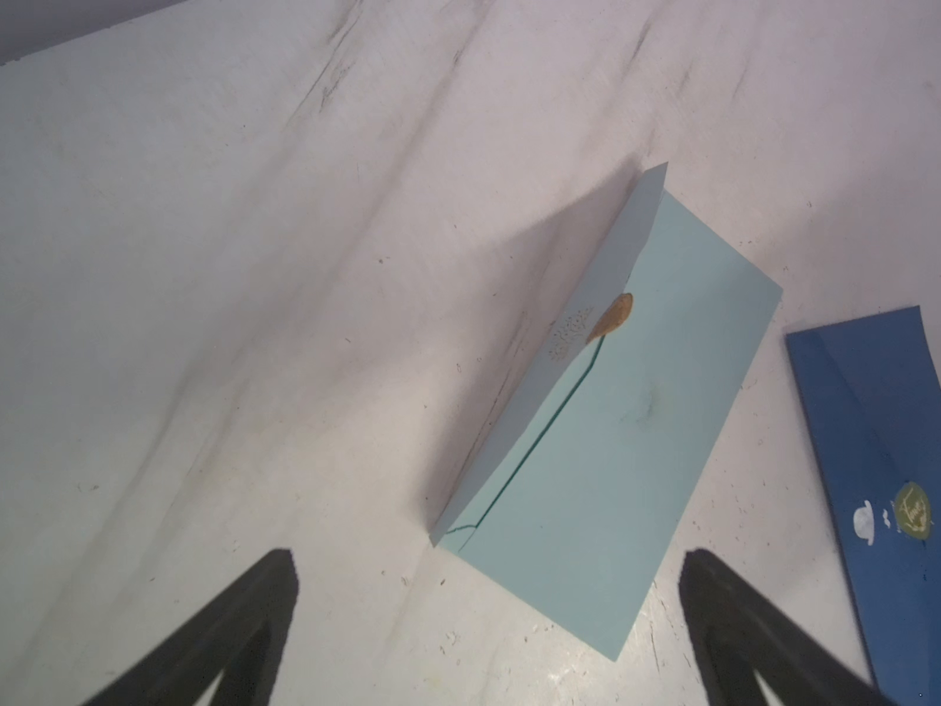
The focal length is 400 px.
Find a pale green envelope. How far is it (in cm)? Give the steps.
Position in the image: (560, 516)
Endpoints: (521, 598), (729, 246)
Size in pixels = sqrt((729 - 521)^2 + (598 - 246)^2) = 409 px
Real size ≈ 22.1 cm
Distance from the camera = focal length * real size / size in pixels = 400 * 22.1 / 409 = 21.6 cm
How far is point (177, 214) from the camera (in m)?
0.19
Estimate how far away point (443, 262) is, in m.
0.21
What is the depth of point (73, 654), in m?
0.16
